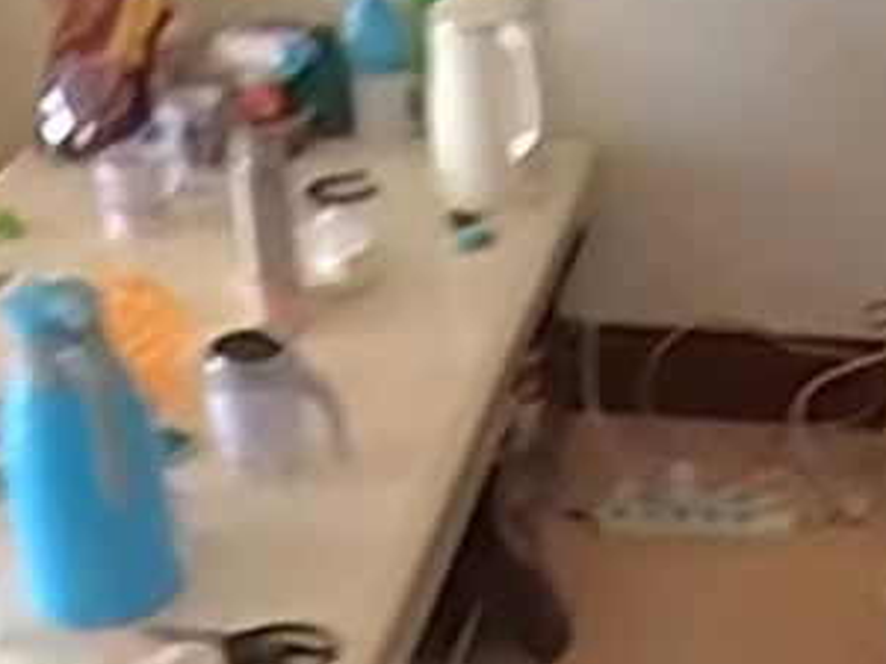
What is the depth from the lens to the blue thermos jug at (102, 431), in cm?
162.2
